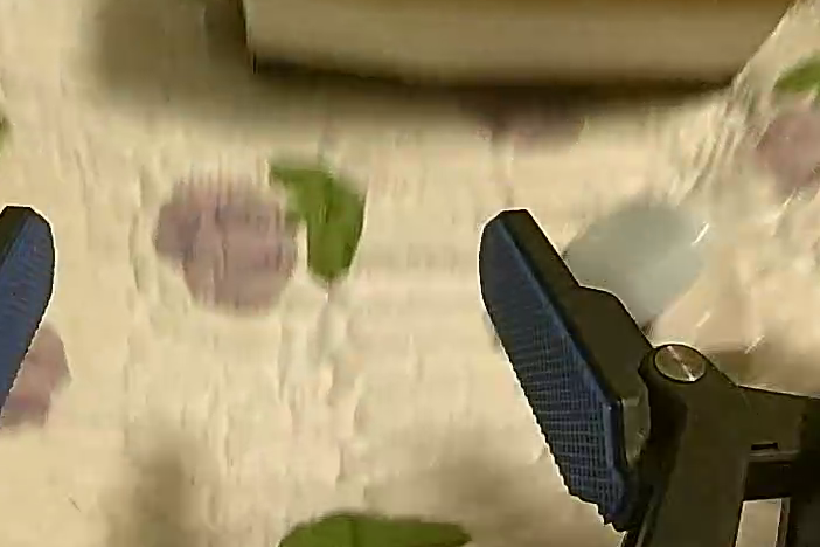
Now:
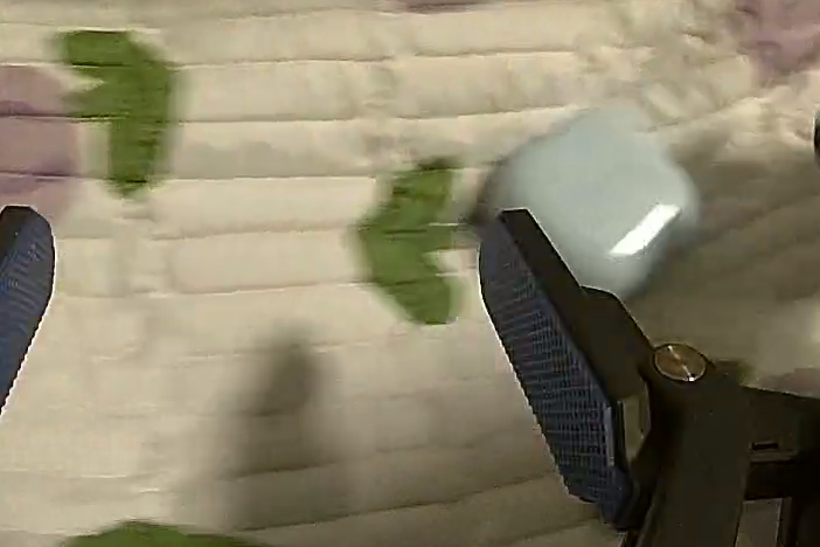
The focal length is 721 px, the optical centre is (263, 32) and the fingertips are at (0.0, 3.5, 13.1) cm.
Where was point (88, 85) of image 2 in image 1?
[291, 197]
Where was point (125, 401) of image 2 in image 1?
[330, 429]
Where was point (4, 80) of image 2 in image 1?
[225, 192]
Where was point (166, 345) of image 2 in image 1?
[359, 389]
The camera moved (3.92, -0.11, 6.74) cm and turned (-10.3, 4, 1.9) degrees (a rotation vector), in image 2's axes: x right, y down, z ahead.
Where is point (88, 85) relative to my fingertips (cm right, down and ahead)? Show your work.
In image 1: (291, 197)
Lens distortion: small
Corrected for the turn = (291, 197) rotated by (10.3, -4, -1.9) degrees = (244, 64)
Disparity in x = 244 - 88 = 156 px
Pixels from centre = 244 - 263 = -19 px
Depth = (focal length * move right - pixels from centre * move ahead) / disparity = (721 * 3.92 - (-19) * 6.74) / 156 = (2826.32 - (-128.06)) / 156 = 2954.38 / 156 = 18.9 cm
Right of the camera = (x - centre x) * depth / focal length = (88 - 263) * 18.9 / 721 = -4.6 cm
Down from the camera = (y - centre y) * depth / focal length = (85 - 32) * 18.9 / 721 = 1.4 cm
Offset = (right, down, depth) - fingertips = (-4.6, 1.4, 18.9) - (0.0, 3.5, 13.1) = (-4.6, -2.1, 5.8) cm
Would the fingertips close on that exact spot? no
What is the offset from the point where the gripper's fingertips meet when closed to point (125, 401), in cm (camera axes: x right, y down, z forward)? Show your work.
In image 1: (330, 429)
Lens distortion: too large to triangulate
Depth ≈ 14.1 cm
Right of the camera ≈ -3.0 cm
Down from the camera ≈ 8.1 cm
Offset = (right, down, depth) - fingertips = (-3.0, 8.1, 14.1) - (0.0, 3.5, 13.1) = (-3.0, 4.6, 1.0) cm
Would the fingertips close on that exact spot? no
